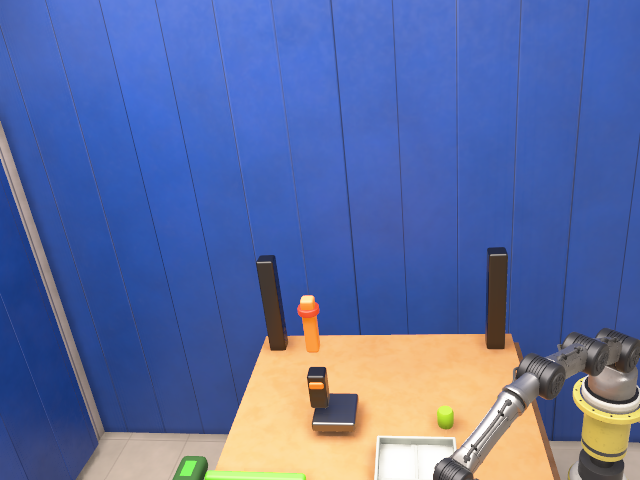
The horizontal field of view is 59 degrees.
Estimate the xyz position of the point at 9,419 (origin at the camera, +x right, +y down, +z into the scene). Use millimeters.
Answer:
(-1159, 670, 2120)

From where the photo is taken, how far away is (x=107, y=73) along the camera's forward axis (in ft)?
6.775

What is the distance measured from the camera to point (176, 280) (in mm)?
2404

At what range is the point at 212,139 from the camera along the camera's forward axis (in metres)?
2.117

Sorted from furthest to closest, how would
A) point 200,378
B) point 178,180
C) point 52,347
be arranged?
point 200,378 → point 52,347 → point 178,180

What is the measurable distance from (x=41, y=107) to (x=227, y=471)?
5.060ft

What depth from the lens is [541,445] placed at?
56.87 inches

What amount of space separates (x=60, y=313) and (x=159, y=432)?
2.516 ft

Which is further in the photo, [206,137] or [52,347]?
[52,347]

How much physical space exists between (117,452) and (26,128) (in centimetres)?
153.8

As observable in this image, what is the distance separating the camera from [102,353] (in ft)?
8.626

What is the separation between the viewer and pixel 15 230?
2.191m

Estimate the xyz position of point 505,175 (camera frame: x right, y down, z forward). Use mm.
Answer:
(661, -230, 2025)

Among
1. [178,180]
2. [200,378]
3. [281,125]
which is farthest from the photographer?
[200,378]

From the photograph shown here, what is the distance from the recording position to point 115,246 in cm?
237.3

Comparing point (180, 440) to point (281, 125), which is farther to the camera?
point (180, 440)

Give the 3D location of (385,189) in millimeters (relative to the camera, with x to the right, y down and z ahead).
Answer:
(243, -187, 2108)

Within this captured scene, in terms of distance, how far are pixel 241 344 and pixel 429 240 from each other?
0.949m

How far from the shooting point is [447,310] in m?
2.288

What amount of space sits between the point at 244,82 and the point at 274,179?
36.9 cm

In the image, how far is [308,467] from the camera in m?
1.458

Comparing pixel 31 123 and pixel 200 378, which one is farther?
pixel 200 378

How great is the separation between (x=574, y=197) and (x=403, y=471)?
118.8 cm
